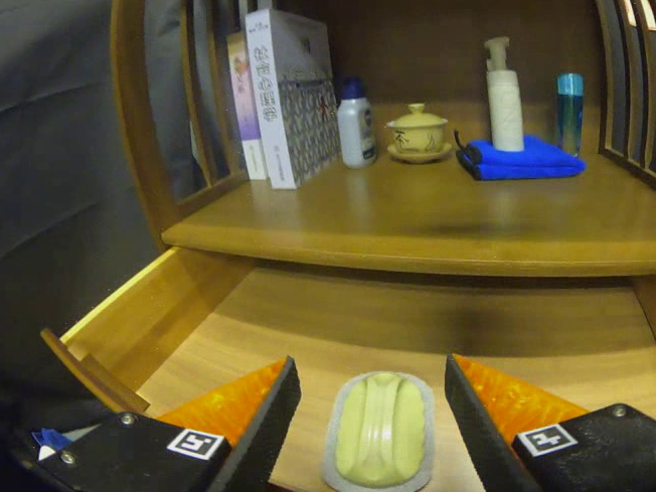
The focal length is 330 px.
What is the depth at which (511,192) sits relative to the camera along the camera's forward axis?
0.916 feet

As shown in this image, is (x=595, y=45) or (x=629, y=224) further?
(x=595, y=45)

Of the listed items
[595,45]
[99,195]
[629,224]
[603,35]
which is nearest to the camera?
[629,224]

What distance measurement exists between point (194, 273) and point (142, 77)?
9.48 inches

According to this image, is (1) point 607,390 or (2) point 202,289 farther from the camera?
(2) point 202,289

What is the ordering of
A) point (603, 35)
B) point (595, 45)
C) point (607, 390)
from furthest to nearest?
point (595, 45)
point (603, 35)
point (607, 390)

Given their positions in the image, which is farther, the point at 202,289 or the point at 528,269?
the point at 202,289

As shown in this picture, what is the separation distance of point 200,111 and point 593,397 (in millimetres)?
505

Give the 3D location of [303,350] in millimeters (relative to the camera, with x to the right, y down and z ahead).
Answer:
(-25, 111, 291)

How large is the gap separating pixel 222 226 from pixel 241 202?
63 millimetres

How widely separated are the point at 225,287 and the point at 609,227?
1.314ft

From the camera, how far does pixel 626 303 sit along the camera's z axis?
0.232m

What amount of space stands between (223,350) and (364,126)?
33.8cm

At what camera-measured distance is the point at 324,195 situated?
1.128 ft

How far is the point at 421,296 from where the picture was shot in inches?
12.95

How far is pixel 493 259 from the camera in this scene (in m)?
0.190

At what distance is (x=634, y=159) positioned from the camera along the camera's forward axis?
264 mm

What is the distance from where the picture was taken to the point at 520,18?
0.306 m

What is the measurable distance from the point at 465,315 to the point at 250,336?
21.3cm

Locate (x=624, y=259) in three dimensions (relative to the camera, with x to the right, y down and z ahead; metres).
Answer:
(0.194, 0.015, 0.153)

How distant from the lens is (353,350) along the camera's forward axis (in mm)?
280

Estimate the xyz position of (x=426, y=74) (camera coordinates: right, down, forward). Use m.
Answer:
(0.144, -0.299, 0.424)

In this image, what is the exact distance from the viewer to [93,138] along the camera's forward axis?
25.45 inches
